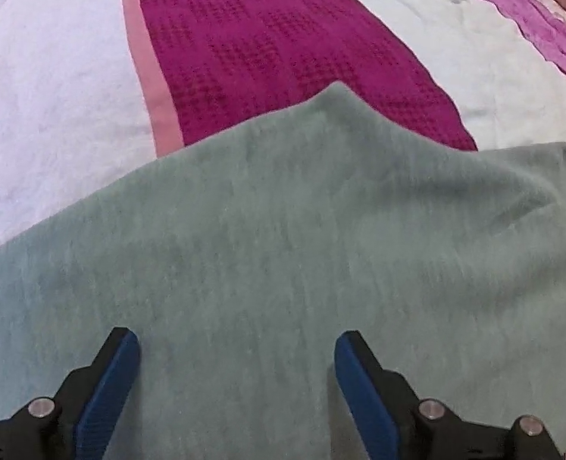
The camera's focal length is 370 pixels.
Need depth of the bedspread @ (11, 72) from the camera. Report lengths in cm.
Looks like 15.1 centimetres.

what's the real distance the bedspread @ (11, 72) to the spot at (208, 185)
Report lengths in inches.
About 5.9 inches apart.

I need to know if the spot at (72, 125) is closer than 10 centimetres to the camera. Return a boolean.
False

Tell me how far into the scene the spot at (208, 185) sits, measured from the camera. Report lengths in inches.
5.1 inches, roughly.

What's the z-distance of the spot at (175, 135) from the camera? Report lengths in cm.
Somewhere near 15.3 centimetres.

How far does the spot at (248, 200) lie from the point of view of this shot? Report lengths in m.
It's roughly 0.129 metres from the lens.

